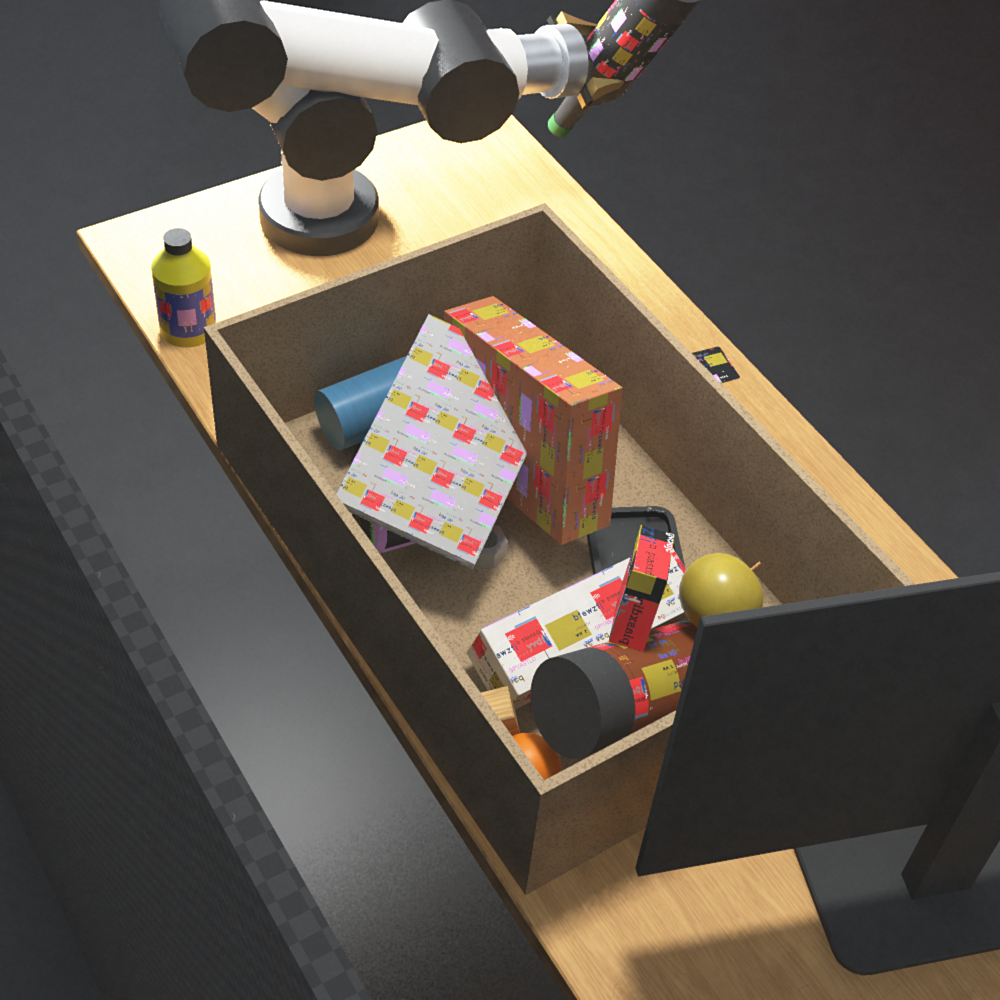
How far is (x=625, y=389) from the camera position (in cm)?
169.9

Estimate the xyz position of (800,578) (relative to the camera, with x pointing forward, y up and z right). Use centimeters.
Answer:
(154.4, -7.6, 29.0)

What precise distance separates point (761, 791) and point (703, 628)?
24.7 cm

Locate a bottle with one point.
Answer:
(183, 290)

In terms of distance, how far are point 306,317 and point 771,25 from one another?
2.614m

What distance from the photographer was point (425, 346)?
5.137ft

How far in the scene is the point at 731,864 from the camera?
1.405 m

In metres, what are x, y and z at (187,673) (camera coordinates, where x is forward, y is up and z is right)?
(2.577, -0.279, -0.503)

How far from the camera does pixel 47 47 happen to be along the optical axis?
11.994 feet

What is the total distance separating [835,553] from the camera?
4.843 feet

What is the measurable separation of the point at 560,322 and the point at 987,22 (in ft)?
8.707

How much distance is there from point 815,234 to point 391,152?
1583mm

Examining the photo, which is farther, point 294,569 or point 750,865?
point 294,569

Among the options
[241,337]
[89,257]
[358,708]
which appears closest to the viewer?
[241,337]

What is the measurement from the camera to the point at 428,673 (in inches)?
53.94

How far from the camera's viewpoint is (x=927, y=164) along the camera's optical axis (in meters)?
3.566

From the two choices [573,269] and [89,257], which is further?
[89,257]

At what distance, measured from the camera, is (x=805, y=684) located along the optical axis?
1113 millimetres
